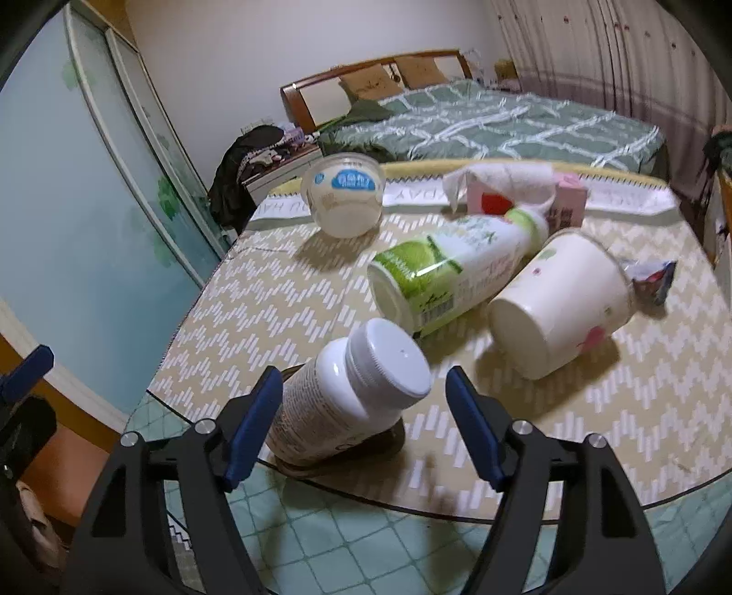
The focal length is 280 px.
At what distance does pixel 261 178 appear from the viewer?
5.487ft

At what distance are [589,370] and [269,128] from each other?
2151 millimetres

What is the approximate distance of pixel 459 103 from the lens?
150.2 cm

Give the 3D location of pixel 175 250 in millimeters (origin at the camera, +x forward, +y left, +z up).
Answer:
(774, 623, 165)

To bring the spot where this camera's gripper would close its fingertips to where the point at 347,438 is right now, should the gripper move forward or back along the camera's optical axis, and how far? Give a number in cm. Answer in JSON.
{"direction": "back", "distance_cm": 2.1}

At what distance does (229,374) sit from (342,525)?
156mm

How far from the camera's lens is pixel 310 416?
0.109 metres

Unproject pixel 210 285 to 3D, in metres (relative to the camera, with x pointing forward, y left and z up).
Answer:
(0.329, 0.199, 0.019)

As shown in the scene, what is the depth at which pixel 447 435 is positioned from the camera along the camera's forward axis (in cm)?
14.0

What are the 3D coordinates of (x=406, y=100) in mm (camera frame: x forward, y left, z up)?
(1689, -323, 1491)

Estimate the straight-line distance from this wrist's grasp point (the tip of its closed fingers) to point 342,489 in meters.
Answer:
0.072

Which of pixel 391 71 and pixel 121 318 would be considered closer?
pixel 121 318

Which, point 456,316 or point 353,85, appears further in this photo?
point 353,85

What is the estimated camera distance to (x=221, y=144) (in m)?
1.750

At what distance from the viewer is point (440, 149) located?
89.7cm

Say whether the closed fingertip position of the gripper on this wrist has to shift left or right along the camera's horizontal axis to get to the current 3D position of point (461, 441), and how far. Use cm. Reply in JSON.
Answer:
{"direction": "right", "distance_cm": 5.4}

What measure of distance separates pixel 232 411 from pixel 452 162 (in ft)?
1.196

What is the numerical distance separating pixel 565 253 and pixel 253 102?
236.1 cm

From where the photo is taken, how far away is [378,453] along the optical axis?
134 mm

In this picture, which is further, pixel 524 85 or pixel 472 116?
pixel 524 85

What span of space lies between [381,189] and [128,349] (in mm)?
627

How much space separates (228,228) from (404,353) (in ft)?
6.669

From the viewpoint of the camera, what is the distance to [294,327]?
9.21 inches

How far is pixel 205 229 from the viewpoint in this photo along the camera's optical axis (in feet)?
4.603

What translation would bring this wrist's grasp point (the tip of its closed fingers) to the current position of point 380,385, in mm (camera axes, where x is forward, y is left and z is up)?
(-31, -5, 6)

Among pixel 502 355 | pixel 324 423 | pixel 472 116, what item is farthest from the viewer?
pixel 472 116

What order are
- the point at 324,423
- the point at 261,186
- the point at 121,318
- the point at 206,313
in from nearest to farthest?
the point at 324,423 < the point at 206,313 < the point at 121,318 < the point at 261,186
